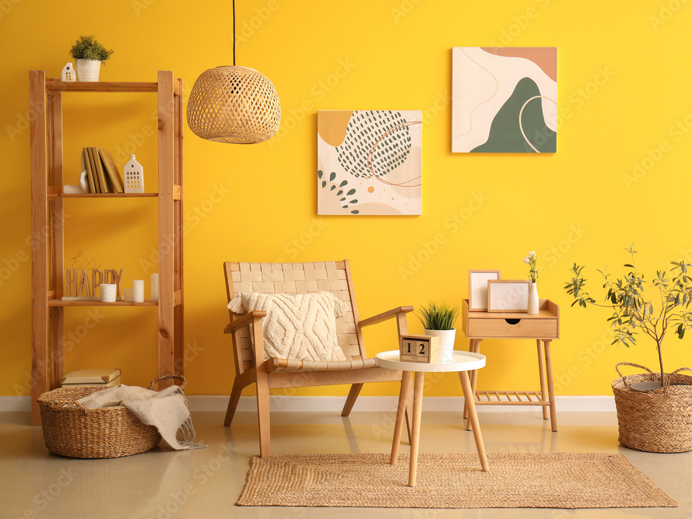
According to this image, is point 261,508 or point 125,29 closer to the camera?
point 261,508

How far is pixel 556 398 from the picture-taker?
3395 mm

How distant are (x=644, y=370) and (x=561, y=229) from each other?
94 centimetres

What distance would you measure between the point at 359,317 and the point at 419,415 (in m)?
1.20

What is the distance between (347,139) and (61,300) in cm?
172

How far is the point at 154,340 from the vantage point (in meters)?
3.44

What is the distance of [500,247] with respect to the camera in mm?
3421

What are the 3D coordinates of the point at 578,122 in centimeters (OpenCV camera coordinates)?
(130, -76, 339)

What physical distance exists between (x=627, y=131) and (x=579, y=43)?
1.81 feet

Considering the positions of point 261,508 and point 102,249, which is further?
point 102,249

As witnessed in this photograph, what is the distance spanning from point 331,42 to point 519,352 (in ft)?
6.63

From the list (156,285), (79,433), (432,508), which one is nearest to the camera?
(432,508)

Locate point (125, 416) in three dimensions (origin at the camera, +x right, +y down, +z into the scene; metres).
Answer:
(-0.93, 0.66, 2.59)

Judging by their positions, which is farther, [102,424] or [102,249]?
[102,249]

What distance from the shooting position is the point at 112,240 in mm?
3412

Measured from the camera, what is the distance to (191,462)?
8.33 ft

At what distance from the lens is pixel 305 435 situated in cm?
294

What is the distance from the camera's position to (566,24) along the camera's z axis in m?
3.37

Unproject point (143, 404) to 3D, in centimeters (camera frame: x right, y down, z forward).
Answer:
(-86, 61, 260)

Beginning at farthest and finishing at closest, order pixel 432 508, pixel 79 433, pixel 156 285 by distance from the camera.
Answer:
pixel 156 285, pixel 79 433, pixel 432 508

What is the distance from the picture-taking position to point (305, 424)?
3.14m

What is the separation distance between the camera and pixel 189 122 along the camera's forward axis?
97.9 inches

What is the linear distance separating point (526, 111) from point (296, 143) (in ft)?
4.22
